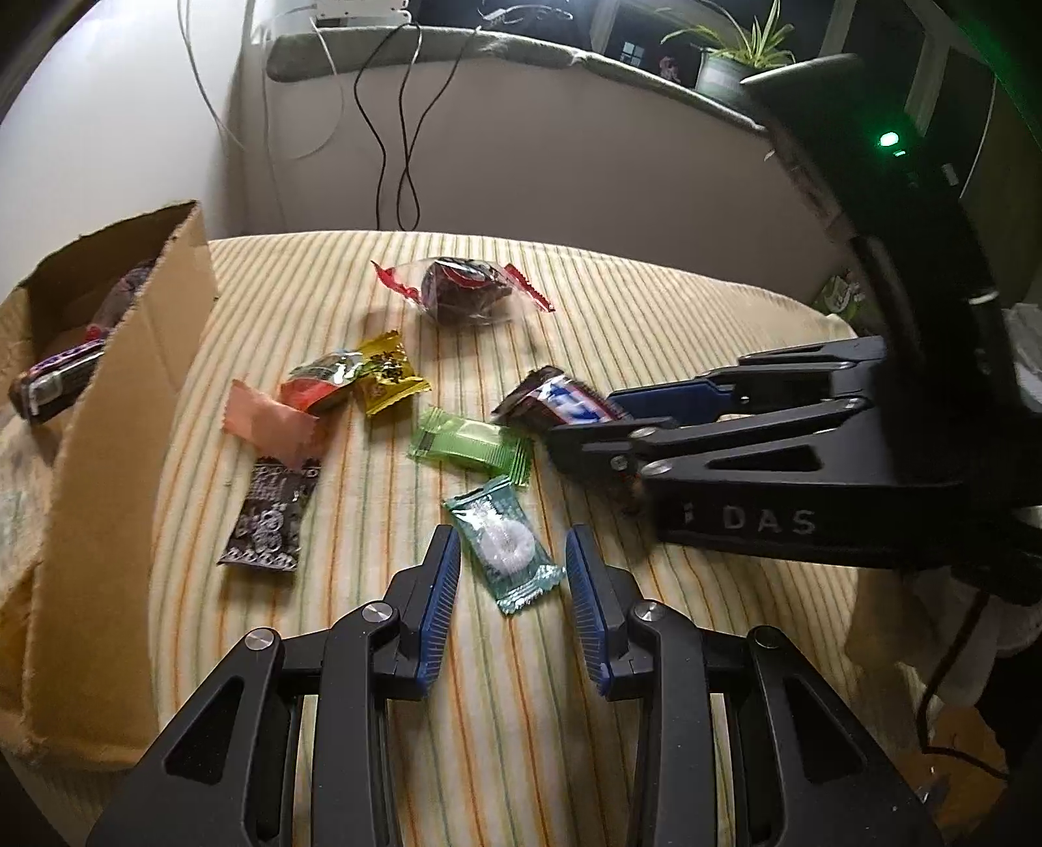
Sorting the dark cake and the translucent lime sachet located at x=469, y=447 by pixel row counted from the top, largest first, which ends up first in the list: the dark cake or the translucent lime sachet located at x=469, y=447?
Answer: The translucent lime sachet
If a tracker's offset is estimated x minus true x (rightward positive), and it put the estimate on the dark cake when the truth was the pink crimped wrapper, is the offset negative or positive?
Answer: Positive
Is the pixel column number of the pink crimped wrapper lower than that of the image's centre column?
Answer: Yes
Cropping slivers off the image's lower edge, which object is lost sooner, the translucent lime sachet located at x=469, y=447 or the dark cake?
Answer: The translucent lime sachet
